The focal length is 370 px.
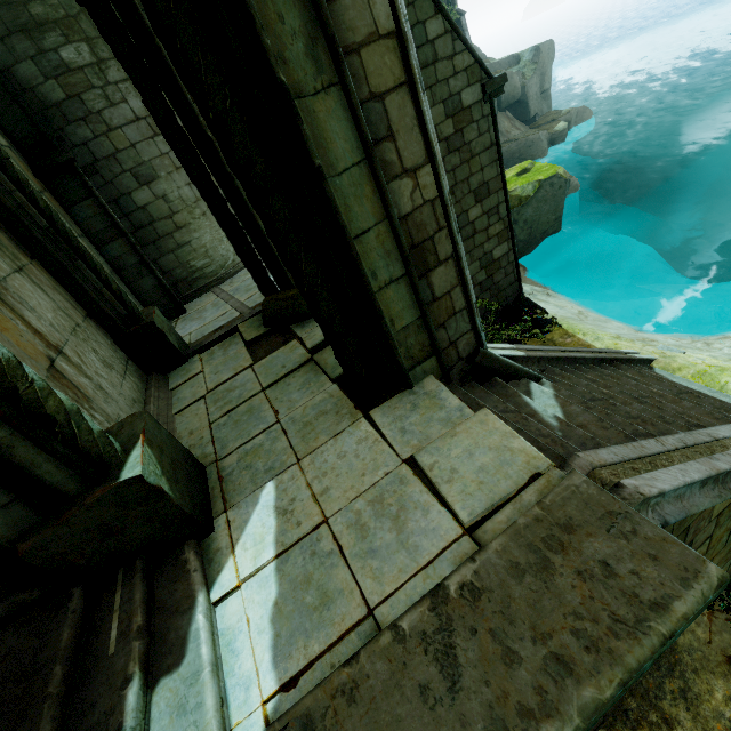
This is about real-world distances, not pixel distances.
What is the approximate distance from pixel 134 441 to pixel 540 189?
48.0ft

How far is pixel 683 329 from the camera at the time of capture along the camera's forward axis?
9.76 m

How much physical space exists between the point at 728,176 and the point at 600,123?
1080 inches

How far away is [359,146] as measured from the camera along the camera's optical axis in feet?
8.82

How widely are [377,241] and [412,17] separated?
5710mm

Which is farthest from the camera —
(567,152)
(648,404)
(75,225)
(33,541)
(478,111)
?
(567,152)

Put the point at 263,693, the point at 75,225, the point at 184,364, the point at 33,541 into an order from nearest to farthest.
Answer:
the point at 263,693
the point at 33,541
the point at 184,364
the point at 75,225

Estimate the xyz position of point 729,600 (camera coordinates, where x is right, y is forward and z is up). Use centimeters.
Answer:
(475, 478, -307)

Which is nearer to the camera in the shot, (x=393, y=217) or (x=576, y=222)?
(x=393, y=217)

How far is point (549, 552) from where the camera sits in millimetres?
2178

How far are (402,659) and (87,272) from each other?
6.47 meters

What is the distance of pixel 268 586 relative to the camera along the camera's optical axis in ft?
8.97

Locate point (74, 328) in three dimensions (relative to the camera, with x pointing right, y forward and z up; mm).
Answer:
(-3936, 4949, 503)

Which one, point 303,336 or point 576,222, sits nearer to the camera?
point 303,336

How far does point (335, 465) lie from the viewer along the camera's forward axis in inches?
134

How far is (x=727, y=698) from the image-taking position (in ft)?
14.8

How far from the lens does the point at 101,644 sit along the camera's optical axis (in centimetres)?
257

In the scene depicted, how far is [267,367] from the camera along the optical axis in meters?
5.32

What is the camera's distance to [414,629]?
2.14 metres

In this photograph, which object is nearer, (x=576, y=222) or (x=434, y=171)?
(x=434, y=171)

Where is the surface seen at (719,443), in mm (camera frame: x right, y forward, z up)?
(3442, 3559, -762)

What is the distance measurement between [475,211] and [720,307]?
7556 mm

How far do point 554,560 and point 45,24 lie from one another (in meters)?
12.1
